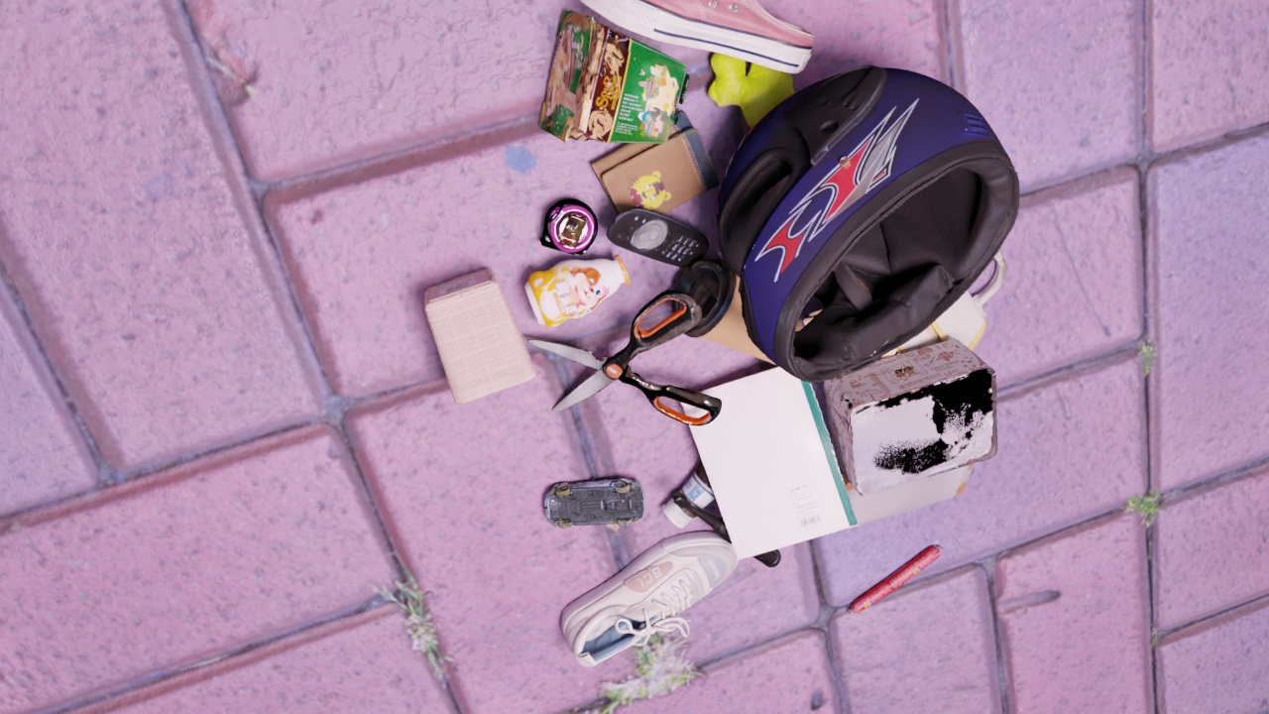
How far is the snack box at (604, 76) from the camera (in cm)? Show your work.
Edges: (549, 71), (682, 100)
Physical size ≈ 13.4 cm
Size in the image = sqrt((682 - 549)^2 + (100 - 71)^2) = 136 px
Focal length ≈ 910 px
Depth = focal length * physical size / size in the image = 910 * 13.4 / 136 = 89.7 cm
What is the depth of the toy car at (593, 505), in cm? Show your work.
Edges: (542, 504), (643, 500)
Physical size ≈ 12.0 cm
Size in the image = sqrt((643 - 542)^2 + (504 - 500)^2) = 101 px
Depth = focal length * physical size / size in the image = 910 * 12.0 / 101 = 108.1 cm
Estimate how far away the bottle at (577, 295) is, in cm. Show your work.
Edges: (530, 306), (627, 270)
Physical size ≈ 11.0 cm
Size in the image = sqrt((627 - 530)^2 + (306 - 270)^2) = 103 px
Depth = focal length * physical size / size in the image = 910 * 11.0 / 103 = 97.2 cm
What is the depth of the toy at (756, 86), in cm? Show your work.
Edges: (710, 66), (794, 91)
Physical size ≈ 9.3 cm
Size in the image = sqrt((794 - 710)^2 + (91 - 66)^2) = 88 px
Depth = focal length * physical size / size in the image = 910 * 9.3 / 88 = 96.2 cm
